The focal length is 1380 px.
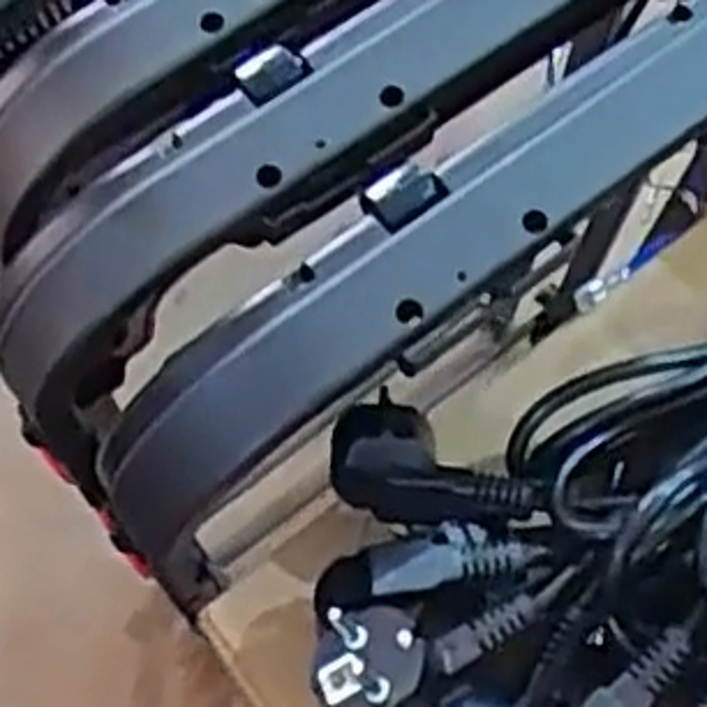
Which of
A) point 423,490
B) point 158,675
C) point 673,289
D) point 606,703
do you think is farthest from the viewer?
point 158,675

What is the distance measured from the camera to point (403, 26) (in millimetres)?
474

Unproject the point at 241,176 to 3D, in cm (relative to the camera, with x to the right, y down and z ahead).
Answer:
(-3.7, -5.8, 45.1)

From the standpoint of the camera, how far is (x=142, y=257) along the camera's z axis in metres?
0.462

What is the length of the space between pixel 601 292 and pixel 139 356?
0.657ft

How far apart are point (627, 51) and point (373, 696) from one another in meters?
0.221

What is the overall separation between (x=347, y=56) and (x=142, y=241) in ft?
0.305

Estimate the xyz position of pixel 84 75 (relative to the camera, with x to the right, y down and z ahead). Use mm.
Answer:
(-98, -101, 503)

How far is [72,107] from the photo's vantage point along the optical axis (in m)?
0.507

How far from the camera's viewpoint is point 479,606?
441 millimetres

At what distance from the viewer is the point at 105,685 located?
1461mm

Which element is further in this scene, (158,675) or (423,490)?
(158,675)

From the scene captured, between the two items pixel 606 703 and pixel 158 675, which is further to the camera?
pixel 158 675

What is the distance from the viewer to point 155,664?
1450 mm

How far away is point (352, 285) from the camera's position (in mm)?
427

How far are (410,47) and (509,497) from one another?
15.7cm

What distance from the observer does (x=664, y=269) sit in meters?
0.531

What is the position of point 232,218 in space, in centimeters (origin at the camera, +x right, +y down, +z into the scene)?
(-3.9, -4.4, 44.9)

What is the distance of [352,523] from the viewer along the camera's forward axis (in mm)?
503

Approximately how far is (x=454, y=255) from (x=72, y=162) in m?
0.164

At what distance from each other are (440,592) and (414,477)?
0.044 m

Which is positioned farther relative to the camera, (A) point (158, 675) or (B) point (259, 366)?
(A) point (158, 675)

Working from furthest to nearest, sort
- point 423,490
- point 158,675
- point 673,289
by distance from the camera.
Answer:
point 158,675
point 673,289
point 423,490
